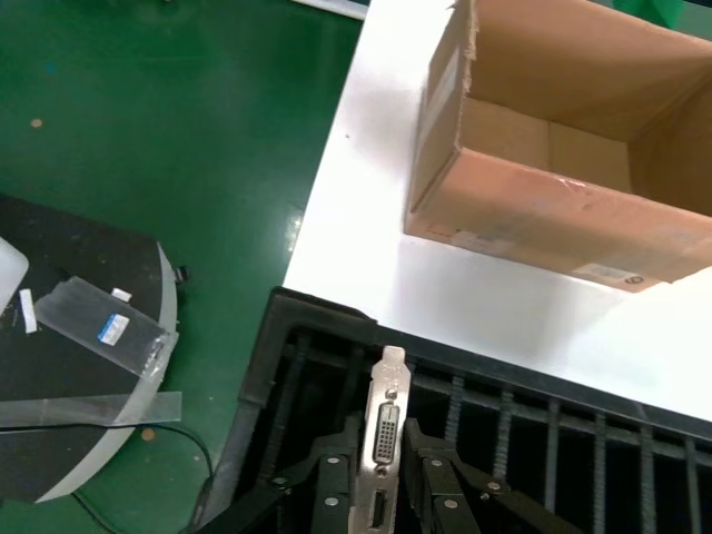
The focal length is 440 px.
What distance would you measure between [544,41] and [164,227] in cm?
101.0

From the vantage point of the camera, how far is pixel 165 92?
4.311ft

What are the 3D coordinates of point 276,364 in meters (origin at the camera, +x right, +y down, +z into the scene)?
(-0.054, 0.062, 0.286)

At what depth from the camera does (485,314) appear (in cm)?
48.5

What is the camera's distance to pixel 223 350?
3.602 feet

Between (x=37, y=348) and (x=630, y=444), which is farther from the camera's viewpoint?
(x=37, y=348)

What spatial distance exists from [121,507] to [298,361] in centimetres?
91.3

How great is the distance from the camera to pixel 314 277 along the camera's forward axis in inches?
18.09

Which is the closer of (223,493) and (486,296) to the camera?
(223,493)

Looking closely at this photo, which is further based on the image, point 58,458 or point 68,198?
point 68,198

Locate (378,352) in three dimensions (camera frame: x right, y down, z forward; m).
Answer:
(0.015, 0.060, 0.318)

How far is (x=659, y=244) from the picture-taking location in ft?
1.390

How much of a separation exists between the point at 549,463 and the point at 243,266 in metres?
0.988

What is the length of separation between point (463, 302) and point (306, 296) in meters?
0.234

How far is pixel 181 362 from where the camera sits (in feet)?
3.507

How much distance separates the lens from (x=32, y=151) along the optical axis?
3.823 ft

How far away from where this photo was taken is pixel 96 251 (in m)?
0.878

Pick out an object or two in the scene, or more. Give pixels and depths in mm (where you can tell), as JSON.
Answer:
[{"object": "box", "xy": [534, 200], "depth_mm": 397}, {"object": "graphics card", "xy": [388, 406]}]
